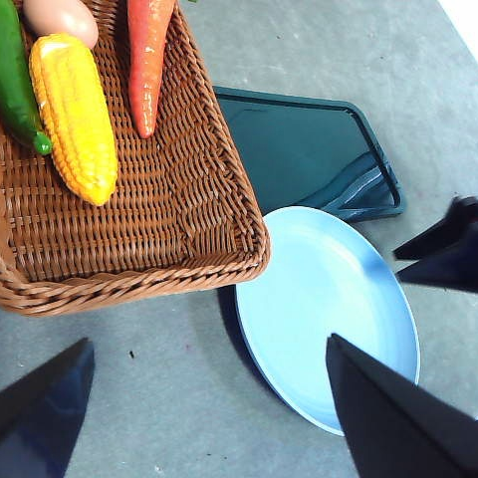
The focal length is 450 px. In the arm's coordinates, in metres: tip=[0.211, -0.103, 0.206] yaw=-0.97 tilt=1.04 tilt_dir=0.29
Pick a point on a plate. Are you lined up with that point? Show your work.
Plate: pixel (324, 310)
Going straight down, the gripper lands at: (64, 458)
Offset right in the picture ≈ 0.211 m
Offset up in the picture ≈ 0.137 m
Picture right, in the arm's axes = (cos(yaw), sin(yaw)) = (cos(-0.97), sin(-0.97)) = (0.565, -0.825)
Picture up, in the arm's axes = (-sin(yaw), cos(yaw)) = (0.825, 0.565)
Move = offset right · picture right + offset up · picture up = 0.211 · (0.565, -0.825) + 0.137 · (0.825, 0.565) = (0.232, -0.097) m
New position = tip + move = (0.211, -0.103) + (0.232, -0.097) = (0.443, -0.200) m
Distance to move = √(0.232² + (-0.097)²) = 0.251 m
Lined up (within 0.02 m)? 0.251 ≥ 0.02, so no
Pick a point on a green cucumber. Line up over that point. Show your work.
Green cucumber: pixel (8, 70)
Going straight down, the gripper lands at: (64, 458)
Offset right in the picture ≈ -0.091 m
Offset up in the picture ≈ 0.230 m
Picture right, in the arm's axes = (cos(yaw), sin(yaw)) = (cos(-0.97), sin(-0.97)) = (0.565, -0.825)
Picture up, in the arm's axes = (-sin(yaw), cos(yaw)) = (0.825, 0.565)
Move = offset right · picture right + offset up · picture up = -0.091 · (0.565, -0.825) + 0.230 · (0.825, 0.565) = (0.138, 0.205) m
New position = tip + move = (0.211, -0.103) + (0.138, 0.205) = (0.349, 0.102) m
Distance to move = √(0.138² + 0.205²) = 0.247 m
Lined up to begin with (within 0.02 m)? 0.247 ≥ 0.02, so no
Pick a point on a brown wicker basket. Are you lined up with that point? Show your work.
Brown wicker basket: pixel (185, 213)
Going straight down, the gripper lands at: (64, 458)
Offset right in the picture ≈ 0.059 m
Offset up in the picture ≈ 0.179 m
Picture right, in the arm's axes = (cos(yaw), sin(yaw)) = (cos(-0.97), sin(-0.97)) = (0.565, -0.825)
Picture up, in the arm's axes = (-sin(yaw), cos(yaw)) = (0.825, 0.565)
Move = offset right · picture right + offset up · picture up = 0.059 · (0.565, -0.825) + 0.179 · (0.825, 0.565) = (0.181, 0.052) m
New position = tip + move = (0.211, -0.103) + (0.181, 0.052) = (0.392, -0.051) m
Distance to move = √(0.181² + 0.052²) = 0.188 m
Lined up (within 0.02 m)? 0.188 ≥ 0.02, so no
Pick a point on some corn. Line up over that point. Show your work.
Corn: pixel (76, 114)
Going straight down, the gripper lands at: (64, 458)
Offset right in the picture ≈ -0.042 m (measured in the arm's xy plane; from this camera angle, the point appears right of the landing spot)
Offset up in the picture ≈ 0.197 m
Picture right, in the arm's axes = (cos(yaw), sin(yaw)) = (cos(-0.97), sin(-0.97)) = (0.565, -0.825)
Picture up, in the arm's axes = (-sin(yaw), cos(yaw)) = (0.825, 0.565)
Move = offset right · picture right + offset up · picture up = -0.042 · (0.565, -0.825) + 0.197 · (0.825, 0.565) = (0.139, 0.146) m
New position = tip + move = (0.211, -0.103) + (0.139, 0.146) = (0.350, 0.043) m
Distance to move = √(0.139² + 0.146²) = 0.202 m
Lined up to begin with (within 0.02 m)? 0.202 ≥ 0.02, so no
